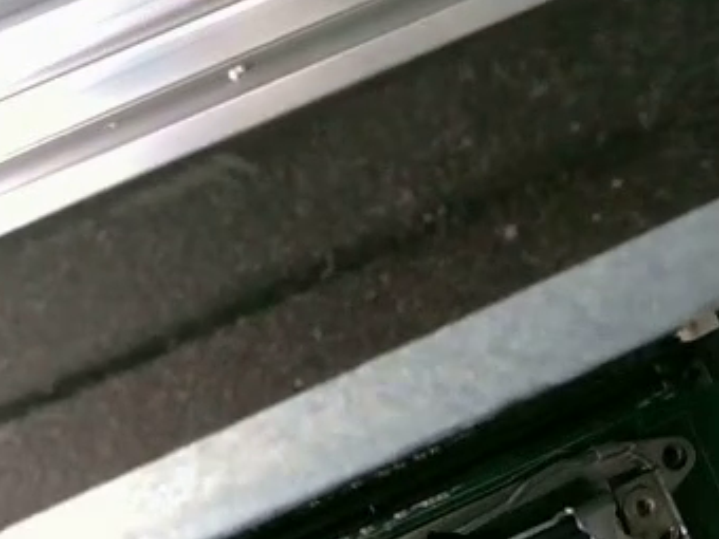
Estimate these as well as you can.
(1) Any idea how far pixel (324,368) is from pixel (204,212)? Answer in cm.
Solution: approx 1.0 centimetres
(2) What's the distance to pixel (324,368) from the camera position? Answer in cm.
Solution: It's roughly 4.3 centimetres from the lens.
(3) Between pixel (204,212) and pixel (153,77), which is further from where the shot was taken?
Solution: Looks like pixel (153,77).
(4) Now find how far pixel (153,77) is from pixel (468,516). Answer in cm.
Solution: Roughly 13.3 centimetres.
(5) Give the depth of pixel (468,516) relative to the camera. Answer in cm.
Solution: 19.0 centimetres from the camera.
